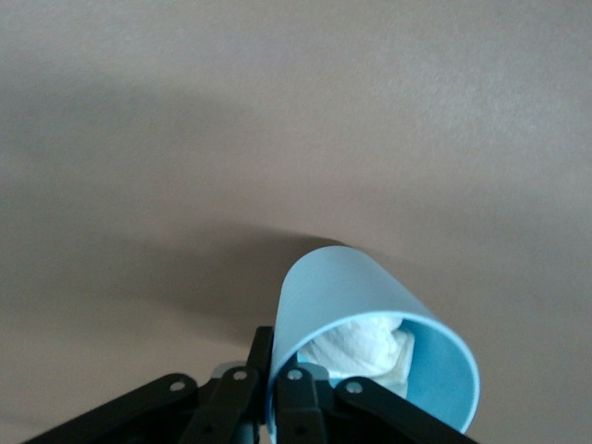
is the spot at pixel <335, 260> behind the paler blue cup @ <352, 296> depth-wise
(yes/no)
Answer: yes
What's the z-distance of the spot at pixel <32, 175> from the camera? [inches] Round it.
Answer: roughly 7 inches
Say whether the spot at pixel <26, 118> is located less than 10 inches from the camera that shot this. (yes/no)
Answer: yes
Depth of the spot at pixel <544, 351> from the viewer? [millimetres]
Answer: roughly 219 millimetres
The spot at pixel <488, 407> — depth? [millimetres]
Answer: roughly 233 millimetres
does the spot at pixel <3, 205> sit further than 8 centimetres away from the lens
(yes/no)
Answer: yes
